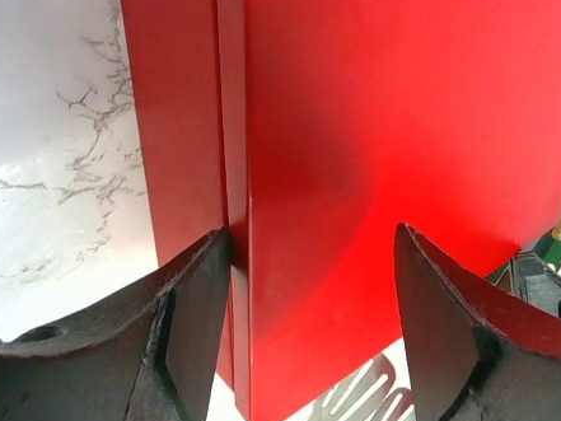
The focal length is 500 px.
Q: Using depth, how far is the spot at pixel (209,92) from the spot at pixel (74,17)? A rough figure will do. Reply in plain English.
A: The distance from the spot at pixel (209,92) to the spot at pixel (74,17) is 6 cm.
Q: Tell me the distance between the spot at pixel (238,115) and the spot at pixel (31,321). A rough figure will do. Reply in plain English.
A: Between the spot at pixel (238,115) and the spot at pixel (31,321), the distance is 12 cm.
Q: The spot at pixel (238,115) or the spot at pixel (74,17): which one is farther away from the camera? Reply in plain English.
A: Between the spot at pixel (238,115) and the spot at pixel (74,17), the more distant from the lens is the spot at pixel (74,17).
